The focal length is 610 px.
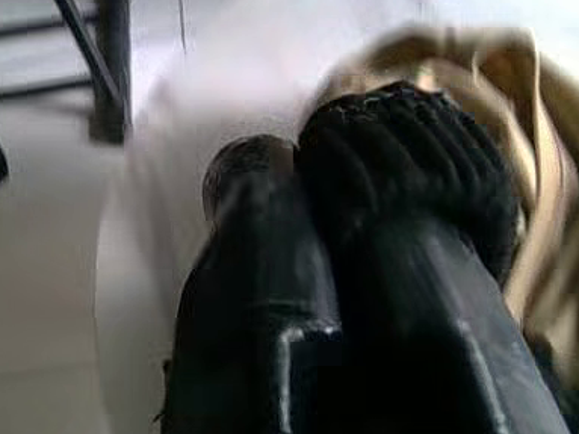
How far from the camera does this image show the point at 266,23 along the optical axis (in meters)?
0.390

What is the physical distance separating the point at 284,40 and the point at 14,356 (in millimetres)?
646

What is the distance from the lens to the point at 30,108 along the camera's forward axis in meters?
0.958

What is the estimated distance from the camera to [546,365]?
0.099 metres

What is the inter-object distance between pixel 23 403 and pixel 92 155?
0.370 meters

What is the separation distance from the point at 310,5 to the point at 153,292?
0.211 metres

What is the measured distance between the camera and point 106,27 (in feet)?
3.288

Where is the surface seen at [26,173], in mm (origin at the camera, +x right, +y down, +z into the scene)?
(-412, -68, 906)

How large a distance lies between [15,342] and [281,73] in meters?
0.638

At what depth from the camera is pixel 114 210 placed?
34.4 cm

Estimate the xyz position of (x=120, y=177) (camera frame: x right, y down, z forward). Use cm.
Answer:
(-10.1, -2.4, 35.3)

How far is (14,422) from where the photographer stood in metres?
0.782

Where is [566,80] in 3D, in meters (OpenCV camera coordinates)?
(0.106, -0.053, 0.244)

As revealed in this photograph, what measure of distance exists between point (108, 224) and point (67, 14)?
0.582m

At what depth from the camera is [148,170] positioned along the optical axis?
0.352 metres

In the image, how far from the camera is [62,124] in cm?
93.7

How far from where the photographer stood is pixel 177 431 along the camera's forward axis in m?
0.086
